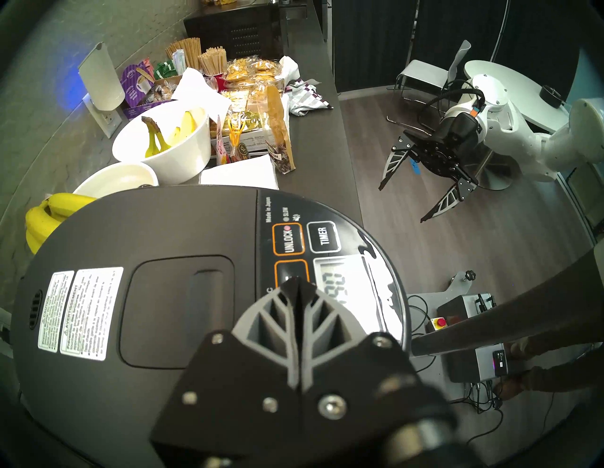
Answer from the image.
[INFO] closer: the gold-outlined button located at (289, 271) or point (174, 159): The gold-outlined button located at (289, 271)
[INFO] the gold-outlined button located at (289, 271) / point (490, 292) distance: 1652 millimeters
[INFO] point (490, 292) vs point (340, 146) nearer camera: Point (340, 146)
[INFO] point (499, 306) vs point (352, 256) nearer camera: Point (352, 256)
